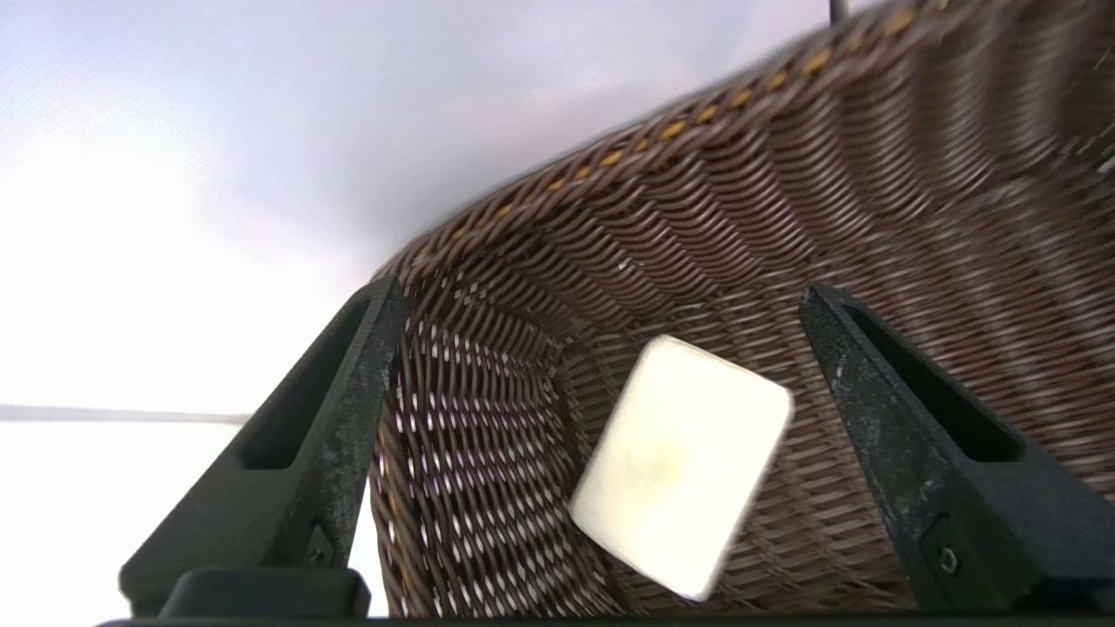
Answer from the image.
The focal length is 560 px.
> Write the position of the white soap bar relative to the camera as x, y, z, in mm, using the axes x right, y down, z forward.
(47, 51, 207)
